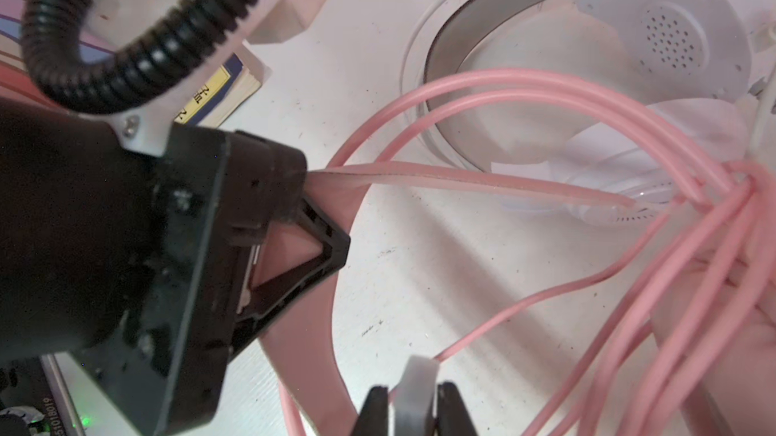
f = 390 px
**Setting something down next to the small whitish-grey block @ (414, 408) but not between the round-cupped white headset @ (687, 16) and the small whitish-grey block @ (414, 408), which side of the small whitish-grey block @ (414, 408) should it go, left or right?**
Left

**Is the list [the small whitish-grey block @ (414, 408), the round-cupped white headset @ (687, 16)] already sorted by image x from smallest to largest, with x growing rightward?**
Yes

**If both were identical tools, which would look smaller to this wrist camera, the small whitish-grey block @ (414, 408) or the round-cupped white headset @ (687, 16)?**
The round-cupped white headset

